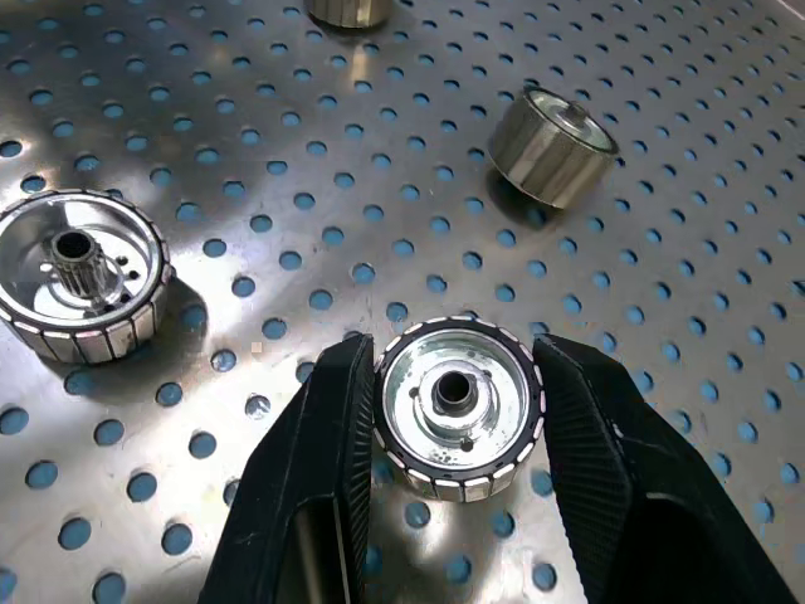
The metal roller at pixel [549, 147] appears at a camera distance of 14.8 centimetres.
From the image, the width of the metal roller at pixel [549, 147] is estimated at 3.6 centimetres.
